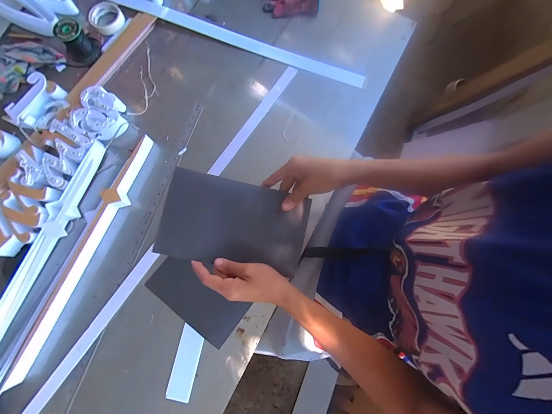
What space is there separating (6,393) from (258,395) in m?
1.02

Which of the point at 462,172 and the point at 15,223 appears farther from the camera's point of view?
the point at 15,223

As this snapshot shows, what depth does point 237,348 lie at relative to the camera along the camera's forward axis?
0.54 meters

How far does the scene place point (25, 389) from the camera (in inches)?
20.80

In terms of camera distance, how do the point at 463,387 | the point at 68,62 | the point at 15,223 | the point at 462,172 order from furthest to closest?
the point at 68,62, the point at 15,223, the point at 462,172, the point at 463,387

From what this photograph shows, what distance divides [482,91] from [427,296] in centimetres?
137.2

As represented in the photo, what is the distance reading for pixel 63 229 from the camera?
0.56 meters

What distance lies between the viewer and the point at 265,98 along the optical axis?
0.70 meters

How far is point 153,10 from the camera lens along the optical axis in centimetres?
74.0

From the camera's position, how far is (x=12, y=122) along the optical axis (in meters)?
0.62

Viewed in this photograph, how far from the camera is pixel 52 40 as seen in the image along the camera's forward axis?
699 millimetres

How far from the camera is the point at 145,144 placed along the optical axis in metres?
0.61

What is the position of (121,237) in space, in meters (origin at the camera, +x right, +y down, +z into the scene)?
(-0.388, 0.075, 0.603)

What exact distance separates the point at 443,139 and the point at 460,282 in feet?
4.10

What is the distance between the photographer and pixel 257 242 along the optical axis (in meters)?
0.40

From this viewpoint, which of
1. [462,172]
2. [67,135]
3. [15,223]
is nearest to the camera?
[462,172]

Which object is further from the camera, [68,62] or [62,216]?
[68,62]

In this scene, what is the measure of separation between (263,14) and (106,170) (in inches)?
26.86

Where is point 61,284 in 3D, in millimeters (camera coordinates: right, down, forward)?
(-513, 184, 575)

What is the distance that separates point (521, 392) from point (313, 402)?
1309 millimetres

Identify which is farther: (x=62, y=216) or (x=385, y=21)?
(x=385, y=21)

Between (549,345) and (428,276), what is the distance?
0.411 ft

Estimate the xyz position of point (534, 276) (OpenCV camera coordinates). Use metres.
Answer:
(0.204, 0.055, 0.190)
